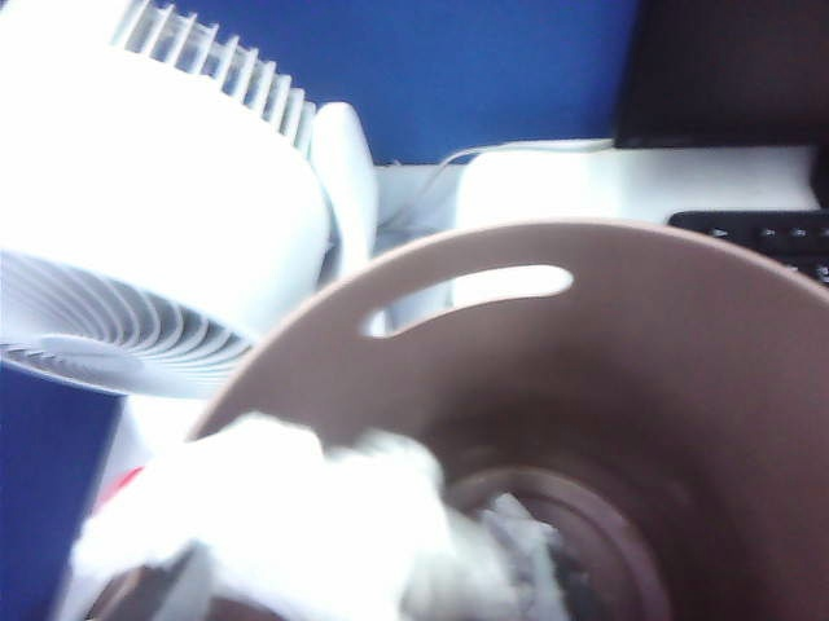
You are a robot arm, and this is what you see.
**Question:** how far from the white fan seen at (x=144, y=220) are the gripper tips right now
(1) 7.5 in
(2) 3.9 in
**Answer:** 1

